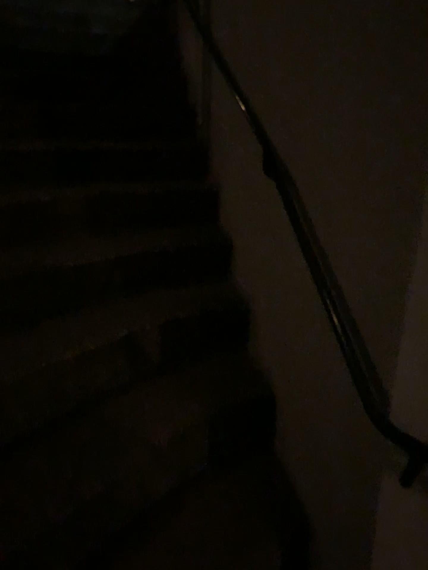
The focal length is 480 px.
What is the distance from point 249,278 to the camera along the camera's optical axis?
1.78m

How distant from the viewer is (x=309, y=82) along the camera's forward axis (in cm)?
117

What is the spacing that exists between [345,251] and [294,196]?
318 mm

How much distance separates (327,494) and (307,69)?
1.05m

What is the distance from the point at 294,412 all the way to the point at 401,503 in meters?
0.52

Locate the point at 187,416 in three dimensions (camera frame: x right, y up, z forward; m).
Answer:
(-0.08, -0.41, 1.45)

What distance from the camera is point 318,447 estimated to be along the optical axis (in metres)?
1.23

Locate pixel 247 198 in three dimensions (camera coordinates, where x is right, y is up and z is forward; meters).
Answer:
(0.13, 0.30, 1.81)

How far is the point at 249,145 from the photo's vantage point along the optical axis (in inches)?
71.1

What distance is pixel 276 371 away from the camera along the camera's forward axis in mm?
1521

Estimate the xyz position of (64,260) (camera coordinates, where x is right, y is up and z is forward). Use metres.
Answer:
(-0.54, 0.07, 1.74)

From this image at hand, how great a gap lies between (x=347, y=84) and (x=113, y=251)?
45.3 inches

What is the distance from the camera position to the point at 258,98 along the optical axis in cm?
160

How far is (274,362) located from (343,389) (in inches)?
18.5

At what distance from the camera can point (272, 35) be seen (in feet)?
4.71

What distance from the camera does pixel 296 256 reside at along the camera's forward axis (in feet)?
4.51

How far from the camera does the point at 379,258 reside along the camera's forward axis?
894mm
